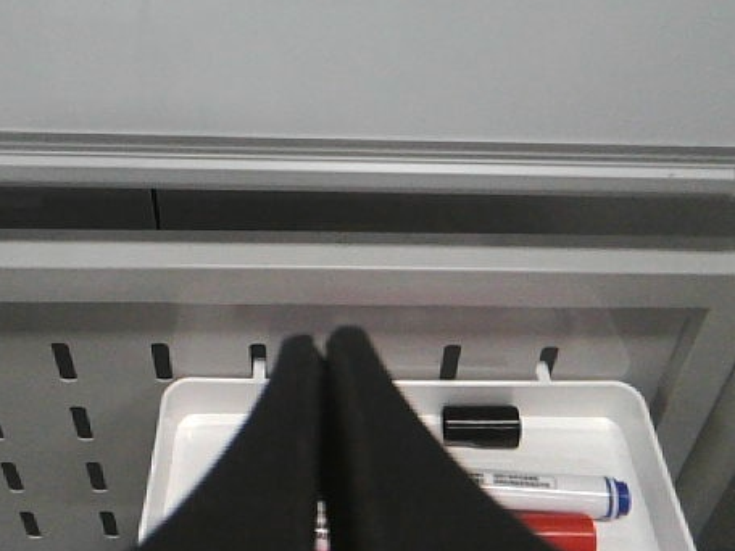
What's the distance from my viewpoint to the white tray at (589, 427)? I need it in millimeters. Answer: 332
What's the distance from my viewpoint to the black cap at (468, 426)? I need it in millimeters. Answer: 327
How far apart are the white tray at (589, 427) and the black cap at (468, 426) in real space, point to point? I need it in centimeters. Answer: 5.1
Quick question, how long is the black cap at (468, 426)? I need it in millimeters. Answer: 31
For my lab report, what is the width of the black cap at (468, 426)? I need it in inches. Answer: 0.7
